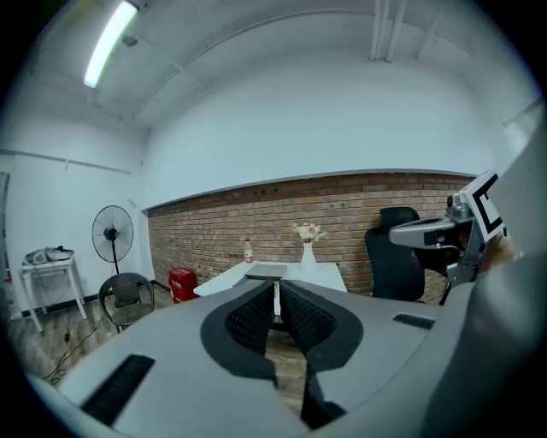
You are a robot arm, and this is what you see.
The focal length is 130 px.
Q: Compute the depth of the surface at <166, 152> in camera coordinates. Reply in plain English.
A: Approximately 139.1 centimeters.
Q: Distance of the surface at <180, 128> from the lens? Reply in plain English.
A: Depth: 130.2 centimeters.
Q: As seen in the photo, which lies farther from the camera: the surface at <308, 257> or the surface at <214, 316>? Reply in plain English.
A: Looks like the surface at <308, 257>.
